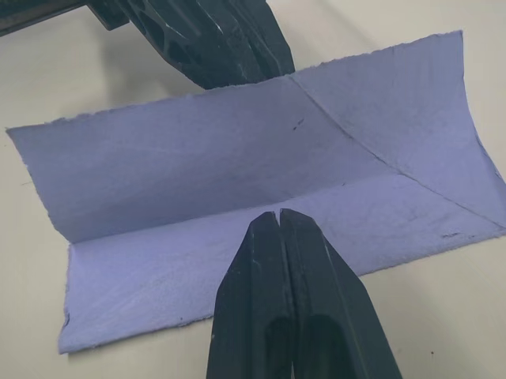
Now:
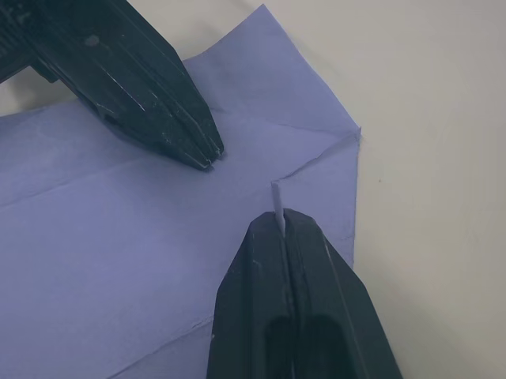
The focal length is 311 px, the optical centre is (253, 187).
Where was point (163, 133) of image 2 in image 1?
moved
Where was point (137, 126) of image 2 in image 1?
moved
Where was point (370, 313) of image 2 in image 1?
on the gripper
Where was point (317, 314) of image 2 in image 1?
on the gripper
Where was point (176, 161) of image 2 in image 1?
moved
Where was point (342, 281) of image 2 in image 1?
on the gripper
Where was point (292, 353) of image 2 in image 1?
on the gripper
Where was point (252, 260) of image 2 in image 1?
on the gripper
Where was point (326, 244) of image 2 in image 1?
on the gripper
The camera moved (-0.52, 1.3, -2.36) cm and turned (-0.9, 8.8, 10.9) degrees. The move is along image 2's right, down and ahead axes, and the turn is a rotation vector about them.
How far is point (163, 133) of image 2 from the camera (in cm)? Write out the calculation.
Same point in image 1: it moved, so can't triangulate
Estimated depth ≈ 9.7 cm
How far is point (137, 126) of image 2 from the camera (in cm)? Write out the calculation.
Same point in image 1: it moved, so can't triangulate
Estimated depth ≈ 9.5 cm
